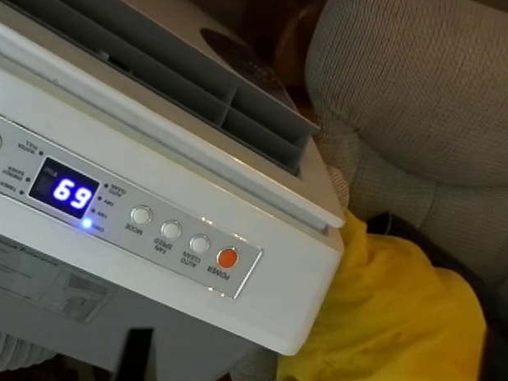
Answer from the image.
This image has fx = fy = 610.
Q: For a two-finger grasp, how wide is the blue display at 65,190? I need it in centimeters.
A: 4cm
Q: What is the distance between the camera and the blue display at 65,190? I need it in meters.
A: 0.42m
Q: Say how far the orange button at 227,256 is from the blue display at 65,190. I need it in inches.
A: 5in
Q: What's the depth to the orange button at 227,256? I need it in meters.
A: 0.47m
